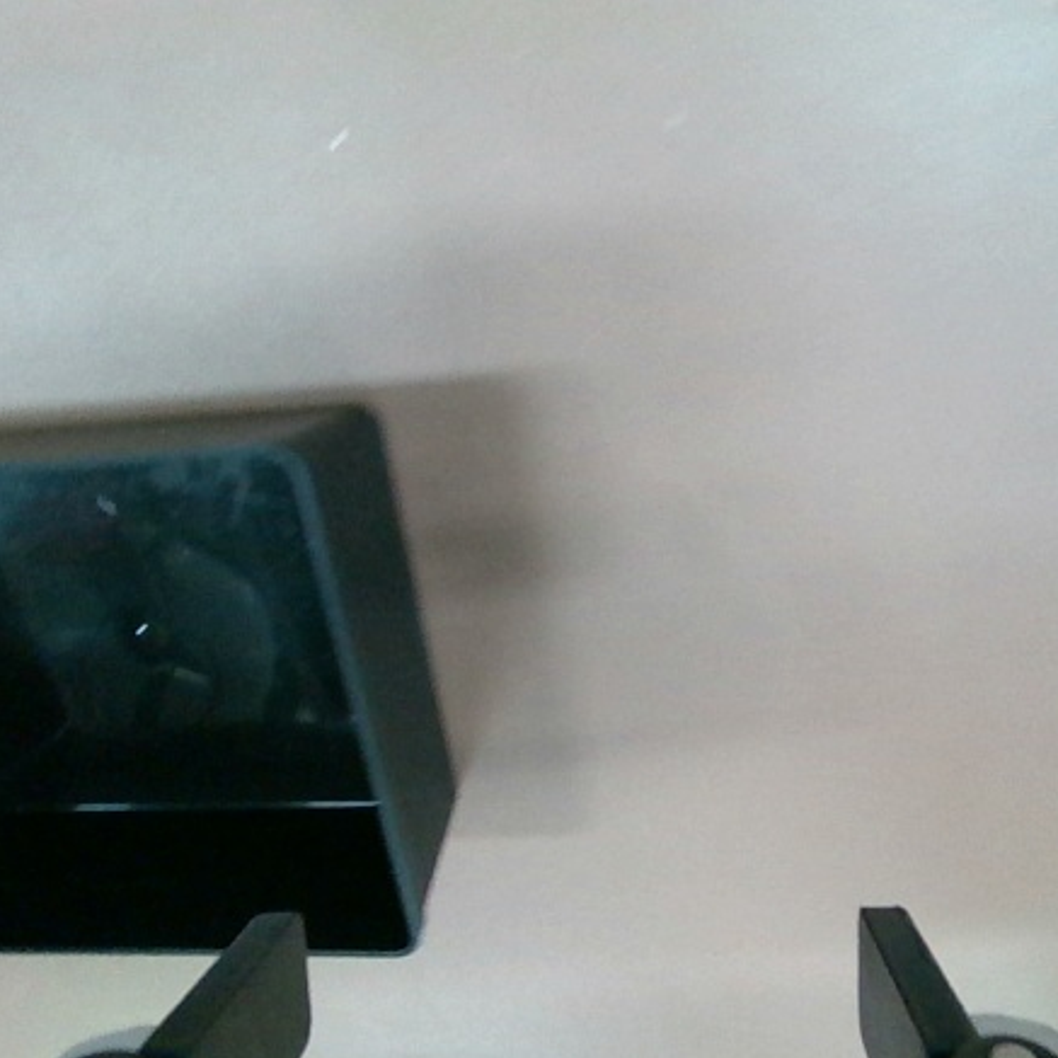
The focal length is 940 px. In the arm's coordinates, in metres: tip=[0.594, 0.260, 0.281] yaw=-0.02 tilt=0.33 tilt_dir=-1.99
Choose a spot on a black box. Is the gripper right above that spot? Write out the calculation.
Black box: pixel (151, 717)
Where the gripper would land: (696, 463)
Gap right in the image: about -0.277 m
Gap up in the image: about -0.136 m
Image right, in the arm's axes = (cos(yaw), sin(yaw)) = (cos(-0.02), sin(-0.02)) = (1.000, -0.020)
Image up, in the arm's axes = (-sin(yaw), cos(yaw)) = (0.020, 1.000)
Move = gap right * image right + gap up * image up = -0.277 * (1.000, -0.020) + (-0.136) * (0.020, 1.000) = (-0.280, -0.130) m
New position = tip + move = (0.594, 0.260) + (-0.280, -0.130) = (0.314, 0.130) m
Distance to move = sqrt((-0.280)^2 + (-0.130)^2) = 0.309 m
Lined up (within 0.02 m)? 0.309 >= 0.02, so no
